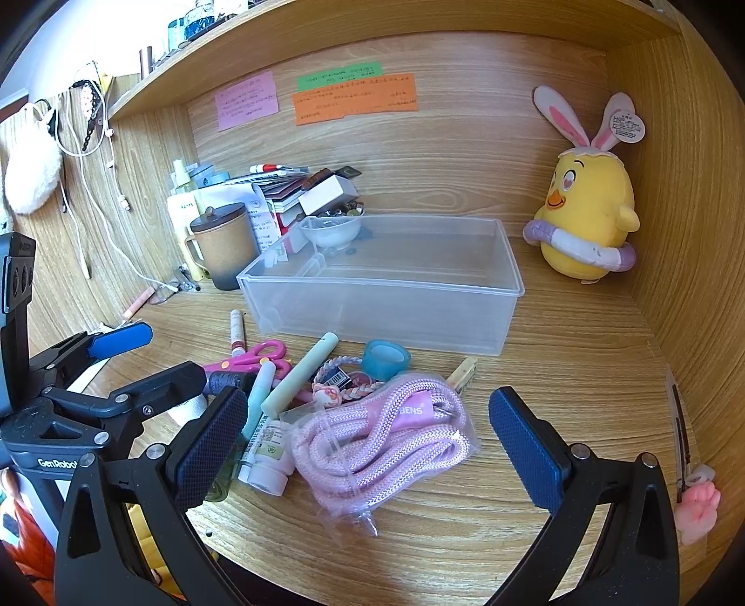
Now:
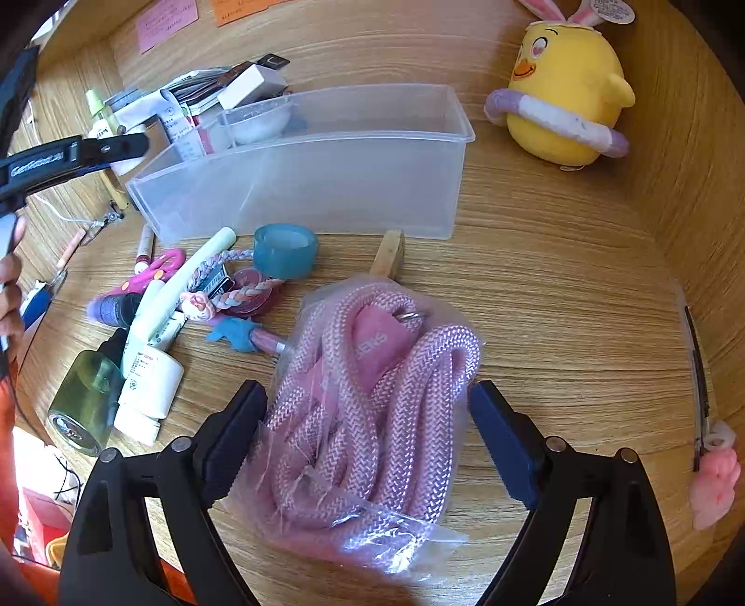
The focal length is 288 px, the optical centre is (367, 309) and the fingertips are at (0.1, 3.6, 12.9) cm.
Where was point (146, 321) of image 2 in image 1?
[275, 401]
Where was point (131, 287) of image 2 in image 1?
[232, 367]
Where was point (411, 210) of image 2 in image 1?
[473, 337]
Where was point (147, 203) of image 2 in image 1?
[254, 298]
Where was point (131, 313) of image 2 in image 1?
[248, 391]
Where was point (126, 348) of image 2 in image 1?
[249, 419]
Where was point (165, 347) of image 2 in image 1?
[287, 421]
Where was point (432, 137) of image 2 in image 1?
[492, 292]
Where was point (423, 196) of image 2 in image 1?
[484, 329]
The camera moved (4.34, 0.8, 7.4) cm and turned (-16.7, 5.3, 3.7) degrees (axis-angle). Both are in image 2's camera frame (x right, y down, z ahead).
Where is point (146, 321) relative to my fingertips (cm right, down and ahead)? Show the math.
Match in image 1: (275, 401)
Lens distortion: too large to triangulate
Estimated depth ≈ 13.6 cm
Right of the camera ≈ -13.3 cm
Down from the camera ≈ 0.7 cm
Offset = (right, down, depth) − fingertips = (-13.3, 0.7, 13.6) − (0.1, 3.6, 12.9) = (-13.4, -2.9, 0.7) cm
Would the fingertips close on that exact spot? no
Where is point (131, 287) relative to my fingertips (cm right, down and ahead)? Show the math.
Match in image 1: (232, 367)
Lens distortion: too large to triangulate
Estimated depth ≈ 18.4 cm
Right of the camera ≈ -20.1 cm
Down from the camera ≈ -1.8 cm
Offset = (right, down, depth) − fingertips = (-20.1, -1.8, 18.4) − (0.1, 3.6, 12.9) = (-20.2, -5.4, 5.5) cm
Would the fingertips close on that exact spot? no
